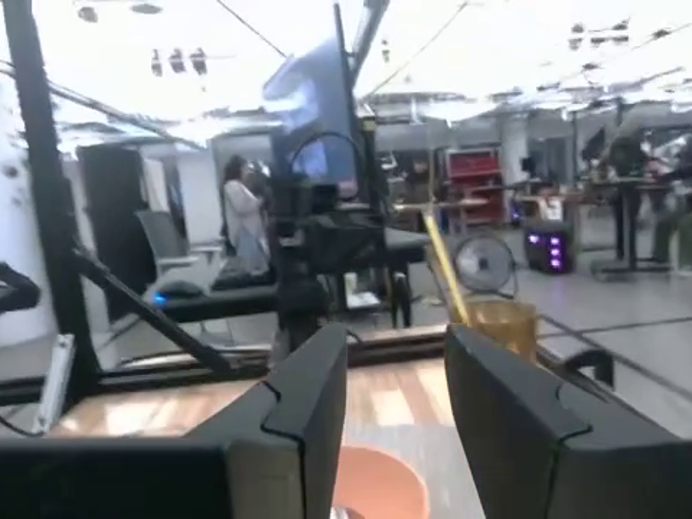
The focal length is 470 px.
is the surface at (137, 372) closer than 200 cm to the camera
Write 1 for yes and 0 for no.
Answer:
1
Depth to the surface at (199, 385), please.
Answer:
63.6 cm
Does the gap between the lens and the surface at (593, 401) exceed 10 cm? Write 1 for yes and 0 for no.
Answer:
0
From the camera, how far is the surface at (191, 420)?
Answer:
54.9 cm
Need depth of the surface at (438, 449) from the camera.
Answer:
47.5 cm
